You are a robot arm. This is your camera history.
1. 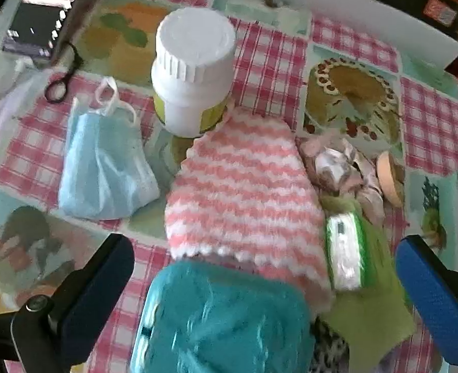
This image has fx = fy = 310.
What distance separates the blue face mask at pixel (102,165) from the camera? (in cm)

About 21.2 cm

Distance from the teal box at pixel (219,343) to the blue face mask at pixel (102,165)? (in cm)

About 14.6 cm

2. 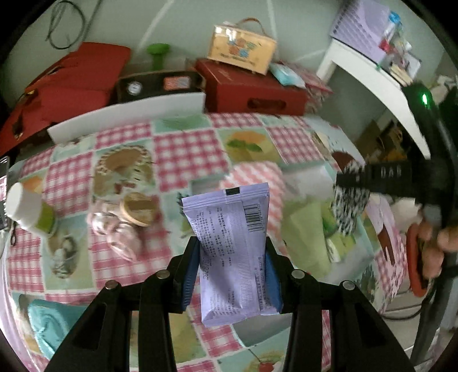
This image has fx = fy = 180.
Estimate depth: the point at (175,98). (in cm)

About 33.2 cm

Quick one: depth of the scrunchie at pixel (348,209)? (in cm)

About 16.3 cm

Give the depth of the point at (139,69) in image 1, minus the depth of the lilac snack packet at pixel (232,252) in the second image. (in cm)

16.0 cm

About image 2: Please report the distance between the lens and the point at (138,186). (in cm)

About 24.8 cm

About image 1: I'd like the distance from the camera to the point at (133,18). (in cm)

About 28.6 cm

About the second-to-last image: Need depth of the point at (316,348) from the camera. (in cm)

About 17.0 cm

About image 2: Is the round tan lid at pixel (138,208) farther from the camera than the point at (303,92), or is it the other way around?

The point at (303,92)

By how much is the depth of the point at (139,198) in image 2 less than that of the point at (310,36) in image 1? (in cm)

9.7 cm

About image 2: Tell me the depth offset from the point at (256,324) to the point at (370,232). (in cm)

About 11.2 cm

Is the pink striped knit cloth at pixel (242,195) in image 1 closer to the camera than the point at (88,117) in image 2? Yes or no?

Yes

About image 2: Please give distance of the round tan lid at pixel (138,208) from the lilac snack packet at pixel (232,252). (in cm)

About 15.3 cm

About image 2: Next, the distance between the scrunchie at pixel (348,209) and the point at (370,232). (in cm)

About 24.1 cm

